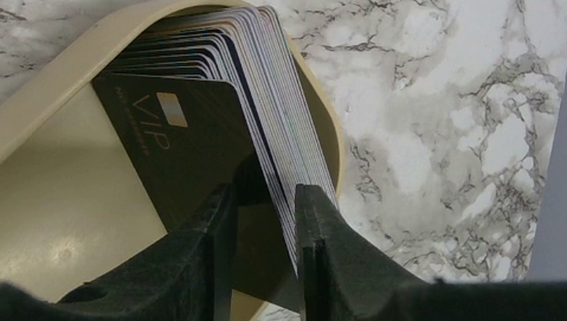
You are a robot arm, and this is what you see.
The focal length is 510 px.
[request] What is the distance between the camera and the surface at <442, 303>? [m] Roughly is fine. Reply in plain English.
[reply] The depth is 0.03 m.
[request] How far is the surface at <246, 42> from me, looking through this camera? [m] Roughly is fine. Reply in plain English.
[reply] It's 0.13 m away.
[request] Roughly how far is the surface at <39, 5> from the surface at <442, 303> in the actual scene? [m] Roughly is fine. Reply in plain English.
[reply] Somewhere around 0.16 m.
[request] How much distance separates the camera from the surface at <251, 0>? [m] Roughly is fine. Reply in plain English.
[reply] It's about 0.20 m away.
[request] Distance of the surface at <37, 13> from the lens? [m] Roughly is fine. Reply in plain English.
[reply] The surface at <37, 13> sits about 0.16 m away.
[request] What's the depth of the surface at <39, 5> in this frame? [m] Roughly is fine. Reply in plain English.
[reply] That's 0.16 m.
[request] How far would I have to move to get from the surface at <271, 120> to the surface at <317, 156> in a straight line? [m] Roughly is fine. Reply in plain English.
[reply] It comes to 0.02 m.
